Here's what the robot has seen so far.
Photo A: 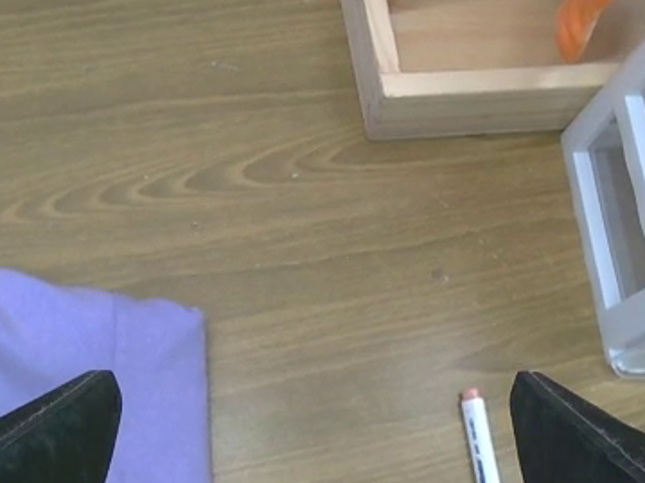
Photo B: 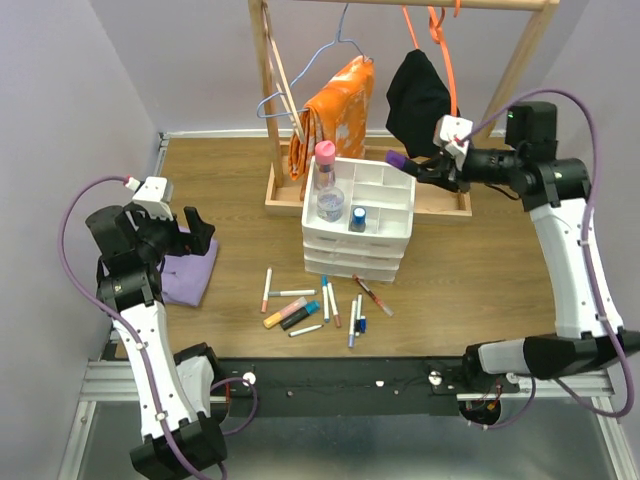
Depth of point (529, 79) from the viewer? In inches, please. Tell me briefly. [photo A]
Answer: Maybe 17.0 inches.
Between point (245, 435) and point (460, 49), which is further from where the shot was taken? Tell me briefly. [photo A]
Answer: Farther: point (460, 49)
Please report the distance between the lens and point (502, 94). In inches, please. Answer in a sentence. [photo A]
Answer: It's about 17.0 inches away.
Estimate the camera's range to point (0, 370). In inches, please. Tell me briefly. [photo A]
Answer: About 13.4 inches.
